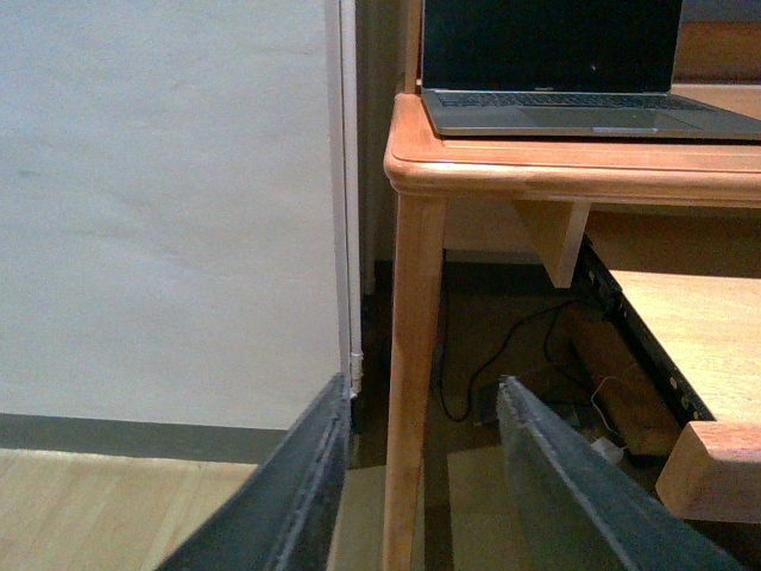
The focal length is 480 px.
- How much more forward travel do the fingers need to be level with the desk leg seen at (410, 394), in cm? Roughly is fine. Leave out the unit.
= 29
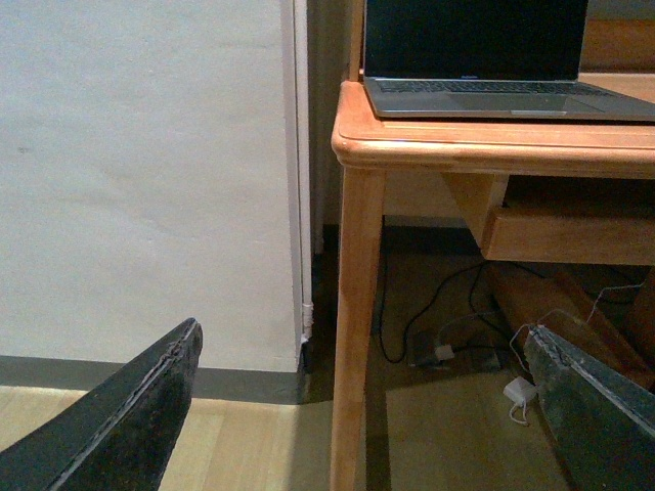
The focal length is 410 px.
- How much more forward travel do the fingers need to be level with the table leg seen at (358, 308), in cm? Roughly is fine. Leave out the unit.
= 28
